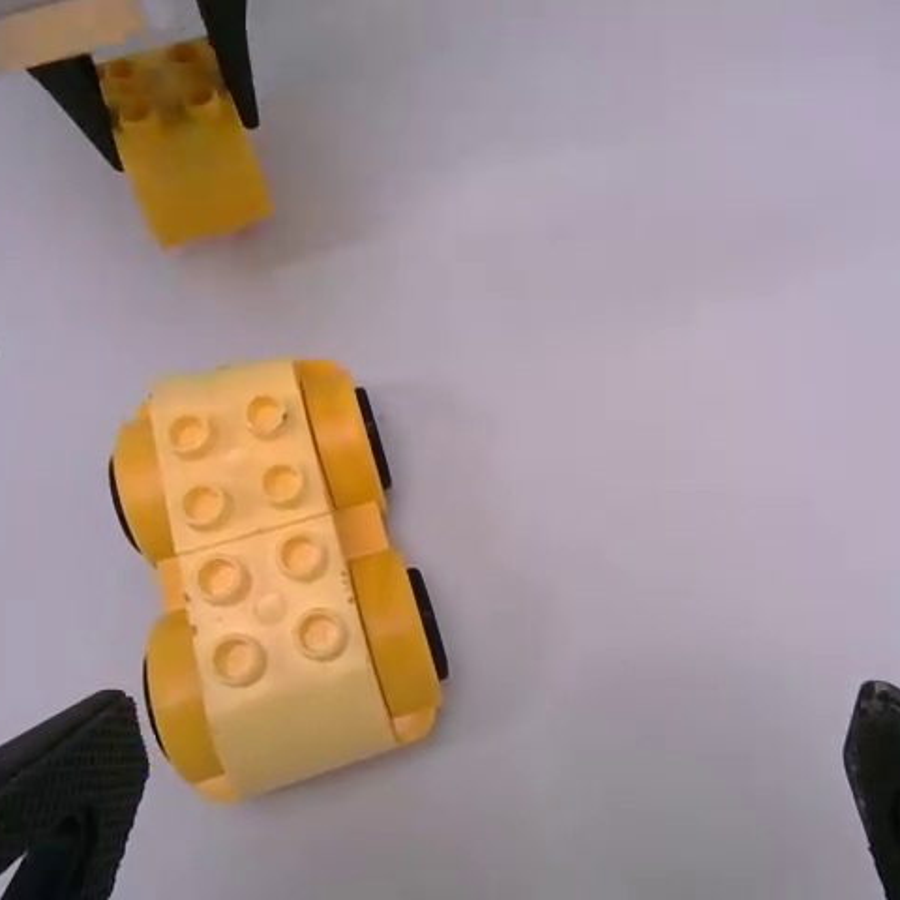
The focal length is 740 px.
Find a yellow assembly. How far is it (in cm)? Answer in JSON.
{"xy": [295, 664], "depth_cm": 14.1}
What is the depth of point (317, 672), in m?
0.141
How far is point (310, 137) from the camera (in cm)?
23.6
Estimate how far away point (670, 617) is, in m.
0.188
